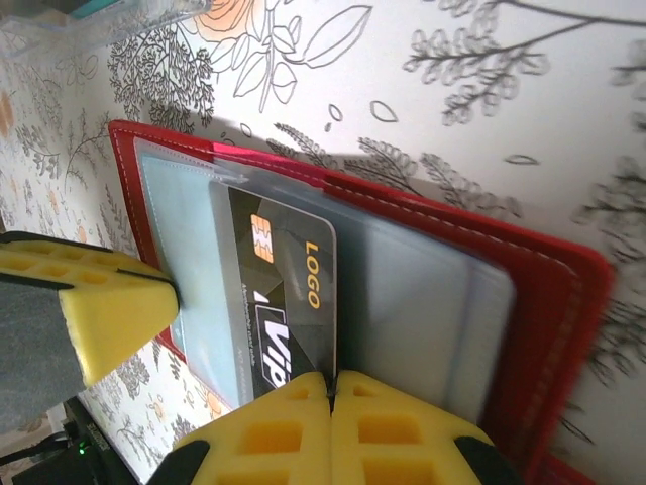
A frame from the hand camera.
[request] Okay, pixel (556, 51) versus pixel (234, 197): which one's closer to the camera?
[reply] Pixel (556, 51) is in front.
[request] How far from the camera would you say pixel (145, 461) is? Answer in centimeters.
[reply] Looks like 27.8 centimetres.
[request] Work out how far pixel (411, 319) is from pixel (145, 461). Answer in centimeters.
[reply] ~28.4 centimetres
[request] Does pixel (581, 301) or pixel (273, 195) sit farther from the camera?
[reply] It's pixel (273, 195).
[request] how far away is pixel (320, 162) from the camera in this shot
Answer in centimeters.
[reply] That's 9.7 centimetres.
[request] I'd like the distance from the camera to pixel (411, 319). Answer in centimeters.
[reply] Roughly 7.9 centimetres.
